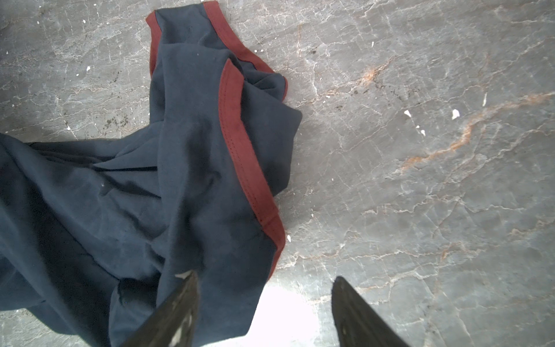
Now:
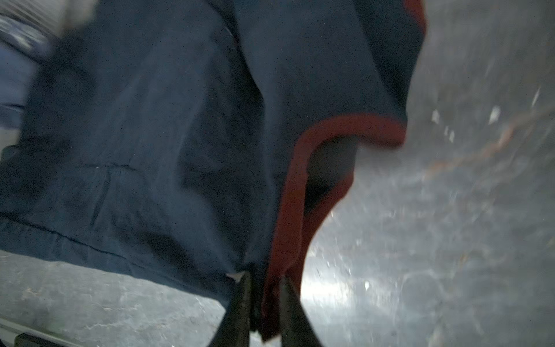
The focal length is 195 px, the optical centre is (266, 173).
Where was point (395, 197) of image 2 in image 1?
[377, 192]
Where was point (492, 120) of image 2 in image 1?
[454, 115]
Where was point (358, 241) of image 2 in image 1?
[342, 244]
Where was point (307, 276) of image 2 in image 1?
[286, 292]
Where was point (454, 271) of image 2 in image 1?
[438, 268]
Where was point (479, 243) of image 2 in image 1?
[456, 236]
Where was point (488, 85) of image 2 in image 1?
[447, 86]
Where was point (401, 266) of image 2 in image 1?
[388, 268]
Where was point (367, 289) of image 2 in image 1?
hidden
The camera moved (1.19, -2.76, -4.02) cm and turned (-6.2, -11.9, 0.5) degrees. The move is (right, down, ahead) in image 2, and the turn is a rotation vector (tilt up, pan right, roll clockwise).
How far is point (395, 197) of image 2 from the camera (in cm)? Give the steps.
In image 1: (377, 192)
Lens distortion: small
Without the rotation = (377, 192) rotated by (6.2, 11.9, -0.5) degrees = (438, 171)
Parallax in x = 438 − 395 = 43 px
Pixels from centre = 438 − 266 = 172 px
Depth = (focal length × move right − pixels from centre × move ahead) / parallax = (195 × 1.19 − 172 × (-4.02)) / 43 = (232.05 − (-691.44)) / 43 = 923.49 / 43 = 21.5 cm
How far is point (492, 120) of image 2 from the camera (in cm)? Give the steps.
In image 1: (454, 115)
Lens distortion: small
Without the rotation = (454, 115) rotated by (6.2, 11.9, -0.5) degrees = (566, 68)
Parallax in x = 566 − 492 = 74 px
Pixels from centre = 566 − 266 = 300 px
Depth = (focal length × move right − pixels from centre × move ahead) / parallax = (195 × 1.19 − 300 × (-4.02)) / 74 = (232.05 − (-1206)) / 74 = 1438.05 / 74 = 19.4 cm
